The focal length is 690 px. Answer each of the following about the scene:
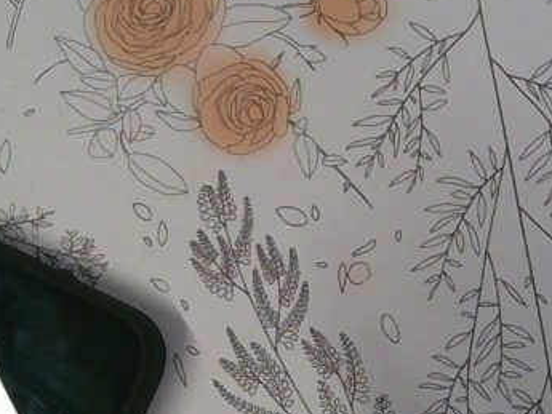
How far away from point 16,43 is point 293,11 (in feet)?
0.28

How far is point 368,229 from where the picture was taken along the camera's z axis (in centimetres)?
17.9

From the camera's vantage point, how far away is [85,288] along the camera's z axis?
0.18 meters

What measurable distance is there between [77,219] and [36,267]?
0.063 feet

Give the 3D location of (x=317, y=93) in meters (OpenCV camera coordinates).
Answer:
(0.011, -0.030, 0.190)

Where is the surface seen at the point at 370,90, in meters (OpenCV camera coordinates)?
(0.025, -0.031, 0.187)

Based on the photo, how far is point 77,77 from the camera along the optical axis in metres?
0.21

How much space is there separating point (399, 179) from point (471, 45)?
1.59 inches

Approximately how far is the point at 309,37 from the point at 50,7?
8.0cm

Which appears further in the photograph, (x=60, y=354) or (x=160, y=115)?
(x=160, y=115)

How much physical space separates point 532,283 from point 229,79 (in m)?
0.10

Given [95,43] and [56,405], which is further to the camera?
[95,43]

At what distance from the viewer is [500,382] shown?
0.17 meters

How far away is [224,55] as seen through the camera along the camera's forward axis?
0.20 metres

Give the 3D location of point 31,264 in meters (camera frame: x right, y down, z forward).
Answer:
(-0.066, 0.016, 0.185)

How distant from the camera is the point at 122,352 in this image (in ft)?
0.57

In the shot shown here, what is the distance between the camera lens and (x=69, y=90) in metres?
0.21

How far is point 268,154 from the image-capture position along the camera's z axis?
0.19 metres

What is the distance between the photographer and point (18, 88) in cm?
20.9
